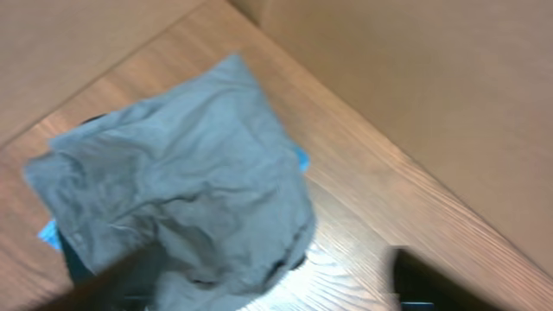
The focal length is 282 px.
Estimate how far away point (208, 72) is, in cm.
33.9
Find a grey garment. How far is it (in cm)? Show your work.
Pixel: (182, 186)
Edge pixels: (83, 264), (286, 134)
Size in pixels = sqrt((286 - 83)^2 + (264 - 134)^2) = 241 px
True size: about 27.1 cm
Depth = focal length * true size / size in pixels = 282 * 27.1 / 241 = 31.7 cm
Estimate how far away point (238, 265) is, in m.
0.335
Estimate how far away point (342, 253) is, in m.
0.474
